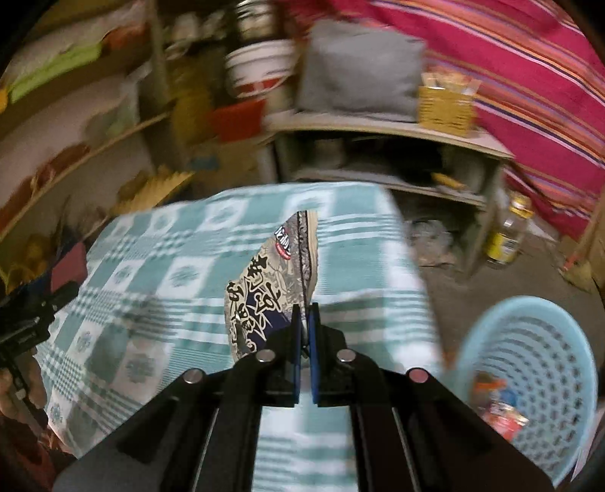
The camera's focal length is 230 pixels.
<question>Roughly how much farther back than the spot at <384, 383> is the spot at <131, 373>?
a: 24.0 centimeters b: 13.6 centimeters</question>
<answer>b</answer>
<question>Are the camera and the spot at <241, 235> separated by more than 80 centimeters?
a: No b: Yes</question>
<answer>a</answer>
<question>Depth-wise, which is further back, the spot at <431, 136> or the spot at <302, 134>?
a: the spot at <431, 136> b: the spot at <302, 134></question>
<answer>b</answer>
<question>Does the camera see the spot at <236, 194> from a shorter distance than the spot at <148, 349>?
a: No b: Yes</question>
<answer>a</answer>
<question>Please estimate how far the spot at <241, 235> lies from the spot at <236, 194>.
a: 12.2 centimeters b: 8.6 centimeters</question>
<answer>a</answer>
